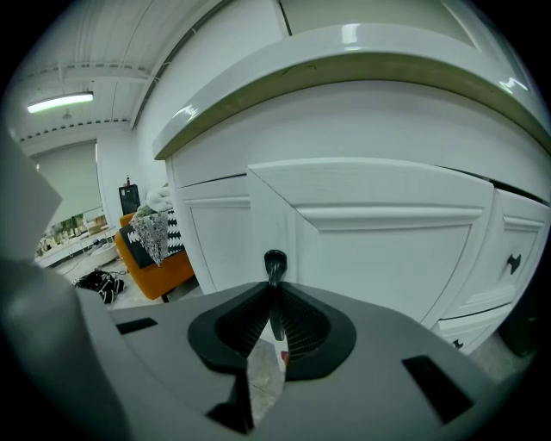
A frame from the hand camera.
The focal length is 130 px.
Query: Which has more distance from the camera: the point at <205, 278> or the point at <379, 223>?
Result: the point at <205, 278>
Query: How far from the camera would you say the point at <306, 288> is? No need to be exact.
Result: 9 centimeters
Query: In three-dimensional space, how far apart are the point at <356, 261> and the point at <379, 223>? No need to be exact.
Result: 5 centimeters
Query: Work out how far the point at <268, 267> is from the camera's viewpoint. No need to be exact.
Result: 11 centimeters
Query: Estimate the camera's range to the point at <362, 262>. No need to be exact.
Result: 14 centimeters
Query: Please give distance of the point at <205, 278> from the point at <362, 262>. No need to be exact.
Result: 42 centimeters
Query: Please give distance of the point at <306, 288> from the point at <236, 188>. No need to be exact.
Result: 17 centimeters
